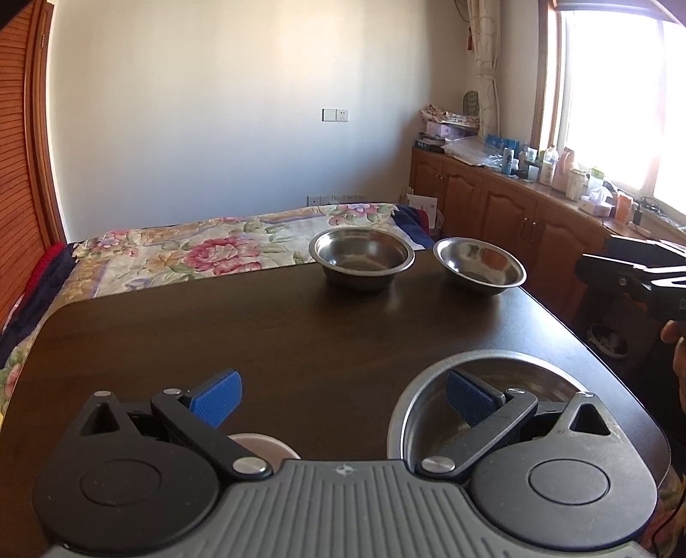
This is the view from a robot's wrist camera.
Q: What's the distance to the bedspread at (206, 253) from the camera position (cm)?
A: Estimated at 101.4 cm.
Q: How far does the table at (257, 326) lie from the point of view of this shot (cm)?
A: It's roughly 32.1 cm from the lens.
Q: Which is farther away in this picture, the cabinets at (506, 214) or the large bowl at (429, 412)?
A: The cabinets is the more distant one.
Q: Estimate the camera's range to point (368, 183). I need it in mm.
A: It's about 2118 mm away.
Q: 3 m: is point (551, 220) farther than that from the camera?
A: No
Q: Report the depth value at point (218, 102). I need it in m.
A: Somewhere near 1.519 m.
